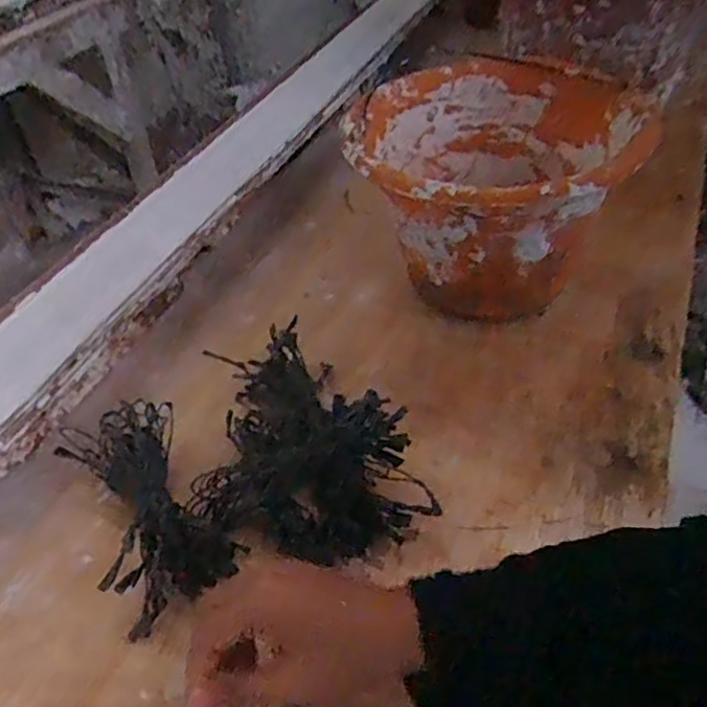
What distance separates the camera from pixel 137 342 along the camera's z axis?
63.1 cm

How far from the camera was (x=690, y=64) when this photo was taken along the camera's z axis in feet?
2.625

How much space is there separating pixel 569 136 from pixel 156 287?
0.425 m

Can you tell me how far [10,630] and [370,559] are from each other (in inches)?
9.40

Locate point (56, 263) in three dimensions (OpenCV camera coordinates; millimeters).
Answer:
(-1076, -328, 2428)

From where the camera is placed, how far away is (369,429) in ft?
1.548

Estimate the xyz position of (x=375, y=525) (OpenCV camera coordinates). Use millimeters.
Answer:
(15, 117, 455)

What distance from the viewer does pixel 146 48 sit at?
6.582ft

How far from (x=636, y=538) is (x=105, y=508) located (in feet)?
1.204

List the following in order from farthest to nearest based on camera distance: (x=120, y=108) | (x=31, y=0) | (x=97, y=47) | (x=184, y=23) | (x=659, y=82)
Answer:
1. (x=184, y=23)
2. (x=120, y=108)
3. (x=97, y=47)
4. (x=31, y=0)
5. (x=659, y=82)

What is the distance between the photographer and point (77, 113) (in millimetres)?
1722

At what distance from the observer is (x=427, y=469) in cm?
50.6

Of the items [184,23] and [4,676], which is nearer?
[4,676]

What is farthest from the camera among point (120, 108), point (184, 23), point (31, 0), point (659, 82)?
point (184, 23)

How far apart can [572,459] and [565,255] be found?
0.170 m

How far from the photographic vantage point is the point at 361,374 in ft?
1.926

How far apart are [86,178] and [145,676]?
210.0 centimetres

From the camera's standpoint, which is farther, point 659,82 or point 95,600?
point 659,82

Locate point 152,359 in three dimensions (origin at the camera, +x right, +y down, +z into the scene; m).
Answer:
(-0.188, 0.005, 0.624)

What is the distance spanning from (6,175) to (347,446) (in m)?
2.128

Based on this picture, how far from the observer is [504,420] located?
53.6cm

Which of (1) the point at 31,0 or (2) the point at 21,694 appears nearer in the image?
(2) the point at 21,694

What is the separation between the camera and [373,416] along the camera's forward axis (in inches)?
18.63
